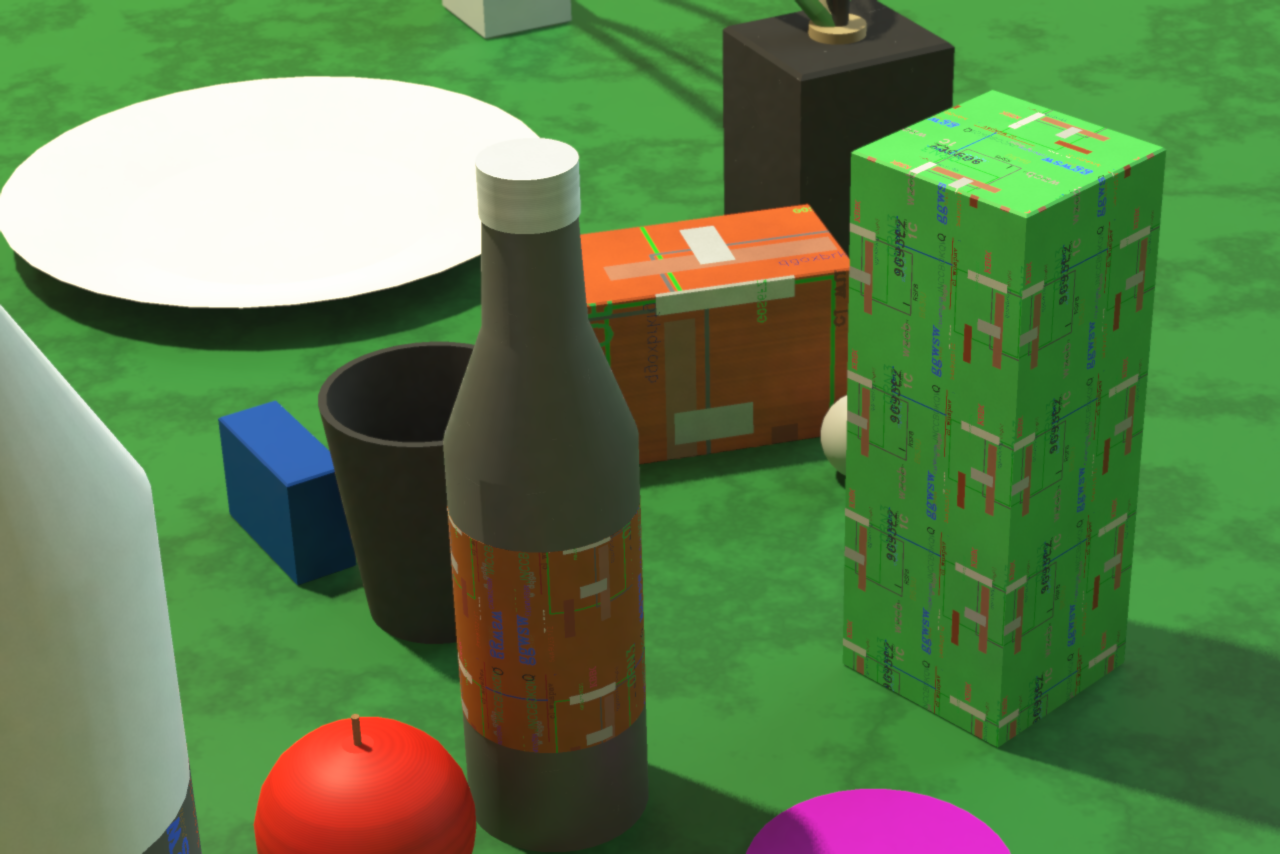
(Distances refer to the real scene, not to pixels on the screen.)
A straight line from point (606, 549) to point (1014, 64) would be 70cm long.
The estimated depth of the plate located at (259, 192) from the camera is 128cm.
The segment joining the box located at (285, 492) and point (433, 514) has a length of 8cm.
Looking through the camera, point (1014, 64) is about 141cm away.
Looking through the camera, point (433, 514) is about 91cm away.
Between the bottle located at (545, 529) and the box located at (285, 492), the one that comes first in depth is the bottle.
